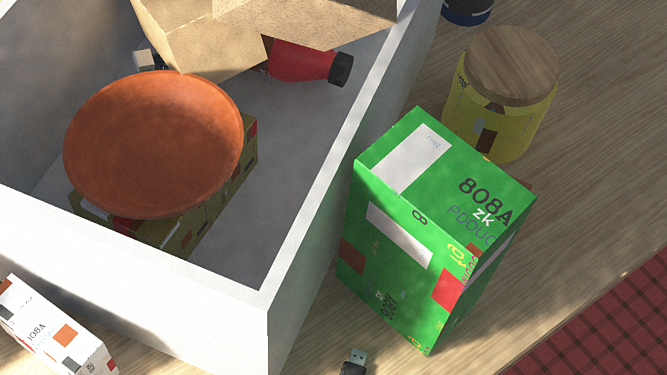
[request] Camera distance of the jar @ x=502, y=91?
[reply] 0.608m.
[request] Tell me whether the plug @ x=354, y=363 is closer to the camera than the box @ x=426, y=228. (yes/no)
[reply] No.
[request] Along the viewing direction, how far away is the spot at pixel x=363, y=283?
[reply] 0.593m.
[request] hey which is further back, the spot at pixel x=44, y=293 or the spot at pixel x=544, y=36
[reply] The spot at pixel x=544, y=36.
